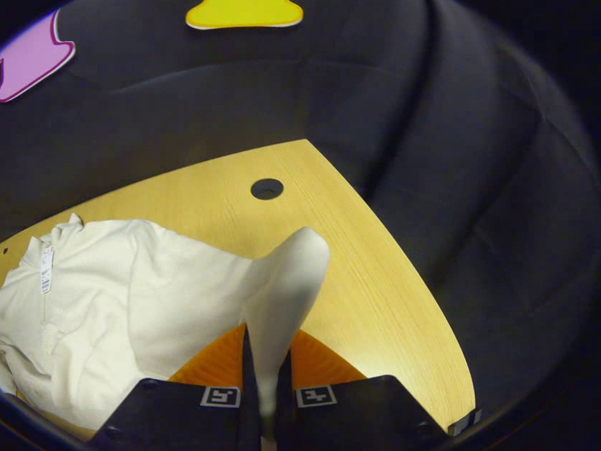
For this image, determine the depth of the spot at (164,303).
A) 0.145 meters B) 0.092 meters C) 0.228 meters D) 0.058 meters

C

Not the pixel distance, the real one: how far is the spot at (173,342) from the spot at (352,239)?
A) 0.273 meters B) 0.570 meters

A

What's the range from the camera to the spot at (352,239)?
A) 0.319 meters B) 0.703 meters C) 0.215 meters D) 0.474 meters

A

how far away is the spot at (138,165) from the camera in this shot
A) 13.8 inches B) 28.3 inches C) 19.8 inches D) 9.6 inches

A

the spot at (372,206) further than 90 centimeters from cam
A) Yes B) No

B

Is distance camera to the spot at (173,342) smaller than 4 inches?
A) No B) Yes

A

